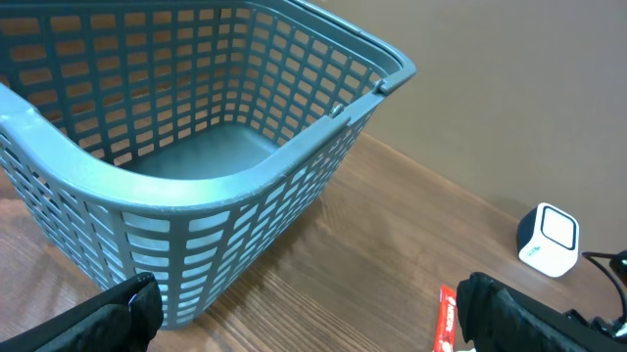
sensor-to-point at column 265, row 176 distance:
6.5 inches
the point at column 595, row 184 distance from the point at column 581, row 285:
8.4 inches
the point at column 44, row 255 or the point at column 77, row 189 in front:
the point at column 77, row 189
